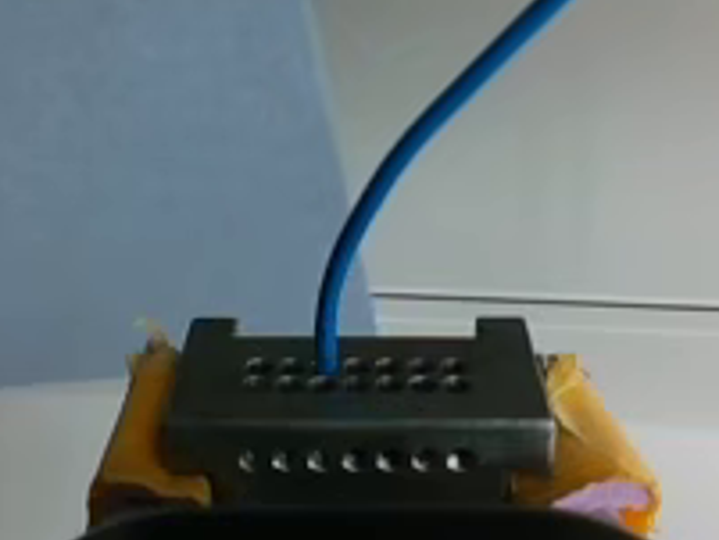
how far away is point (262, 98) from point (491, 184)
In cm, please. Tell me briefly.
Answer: From point (491, 184) to point (262, 98) it is 26.4cm.
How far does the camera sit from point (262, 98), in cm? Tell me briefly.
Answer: The z-distance from the camera to point (262, 98) is 60.4cm.
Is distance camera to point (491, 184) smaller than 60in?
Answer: yes
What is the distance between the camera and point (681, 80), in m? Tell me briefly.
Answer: Looking through the camera, point (681, 80) is about 0.697m away.
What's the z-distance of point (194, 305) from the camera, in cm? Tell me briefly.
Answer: Point (194, 305) is at a depth of 78.9cm.
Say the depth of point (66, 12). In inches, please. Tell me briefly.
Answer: From the viewpoint of this photo, point (66, 12) is 21.1in away.
